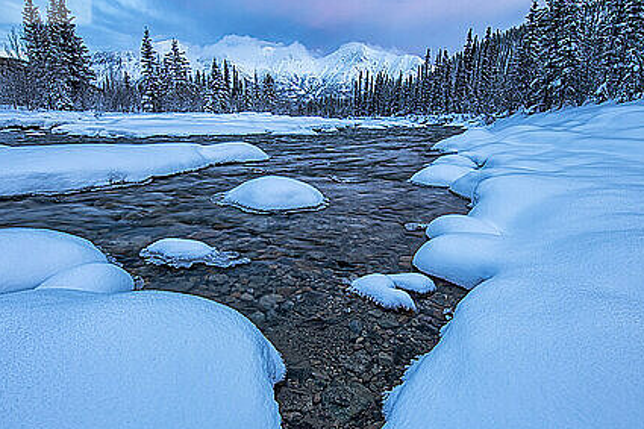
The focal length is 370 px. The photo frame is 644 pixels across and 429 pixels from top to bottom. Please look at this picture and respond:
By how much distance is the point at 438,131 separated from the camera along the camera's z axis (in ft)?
96.7

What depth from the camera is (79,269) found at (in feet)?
9.43

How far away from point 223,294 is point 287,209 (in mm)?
2863

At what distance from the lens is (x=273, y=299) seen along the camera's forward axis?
3279 millimetres

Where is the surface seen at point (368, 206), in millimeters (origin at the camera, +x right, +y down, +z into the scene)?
(796, -127, 6341)

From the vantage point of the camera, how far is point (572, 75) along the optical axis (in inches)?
840

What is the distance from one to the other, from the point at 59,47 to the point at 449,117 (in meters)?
44.8

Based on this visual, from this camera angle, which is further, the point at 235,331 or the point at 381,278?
the point at 381,278

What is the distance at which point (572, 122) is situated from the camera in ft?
44.4

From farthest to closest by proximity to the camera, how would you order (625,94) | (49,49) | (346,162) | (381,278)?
(49,49) > (625,94) > (346,162) > (381,278)

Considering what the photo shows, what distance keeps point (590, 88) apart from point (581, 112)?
334 inches

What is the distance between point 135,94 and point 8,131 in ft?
184

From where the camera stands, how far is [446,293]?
129 inches

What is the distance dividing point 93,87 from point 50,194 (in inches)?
1669

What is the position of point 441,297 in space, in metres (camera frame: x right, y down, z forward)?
(1.02, 0.71, 3.19)

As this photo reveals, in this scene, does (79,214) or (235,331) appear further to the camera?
(79,214)

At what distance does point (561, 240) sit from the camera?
3.16 meters

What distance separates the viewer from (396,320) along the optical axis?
9.52 ft

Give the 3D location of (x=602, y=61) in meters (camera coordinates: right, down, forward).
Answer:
(15.90, -8.68, 21.37)

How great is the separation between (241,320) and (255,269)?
5.55ft

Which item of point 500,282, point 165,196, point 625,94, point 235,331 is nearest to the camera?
point 235,331

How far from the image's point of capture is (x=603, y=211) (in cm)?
357

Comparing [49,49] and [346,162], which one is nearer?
[346,162]
